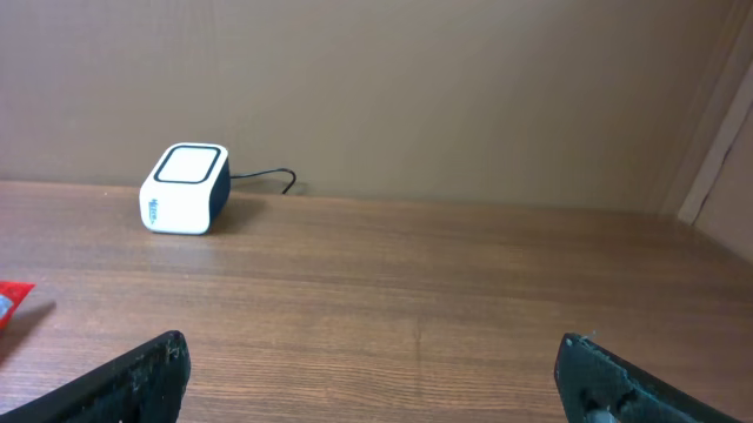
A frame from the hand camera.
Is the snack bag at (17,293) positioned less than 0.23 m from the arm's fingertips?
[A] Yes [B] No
B
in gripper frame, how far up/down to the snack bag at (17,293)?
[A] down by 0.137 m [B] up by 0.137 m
A
